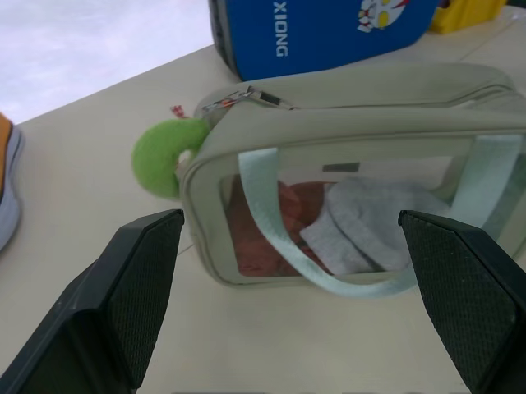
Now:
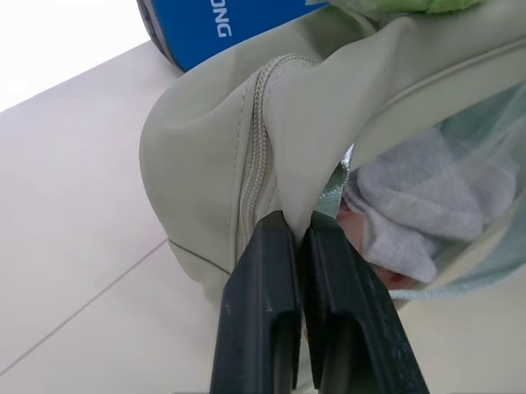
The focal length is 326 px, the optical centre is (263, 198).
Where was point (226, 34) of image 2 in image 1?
[283, 55]
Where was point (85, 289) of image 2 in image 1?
hidden
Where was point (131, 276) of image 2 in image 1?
hidden
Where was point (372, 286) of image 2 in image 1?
on the gripper
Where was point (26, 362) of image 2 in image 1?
hidden
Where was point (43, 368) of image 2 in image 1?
hidden
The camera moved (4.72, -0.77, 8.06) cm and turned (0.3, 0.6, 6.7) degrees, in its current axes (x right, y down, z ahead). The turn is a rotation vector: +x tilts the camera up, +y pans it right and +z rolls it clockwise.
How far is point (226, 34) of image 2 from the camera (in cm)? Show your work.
In image 1: (283, 55)
Lens distortion: small
Without the rotation = (283, 55) rotated by (-0.3, -0.6, -6.7) degrees = (263, 56)
Parallax in x = 263 - 226 = 37 px
Pixels from centre = 263 - 263 = 0 px
Depth = (focal length * move right - pixels from centre * move ahead) / parallax = (326 * 4.72 - 0 * 8.06) / 37 = (1538.72 - 0) / 37 = 1538.72 / 37 = 41.6 cm
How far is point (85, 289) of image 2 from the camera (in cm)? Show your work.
In image 1: hidden, so can't triangulate
Estimated depth ~ 24.8 cm
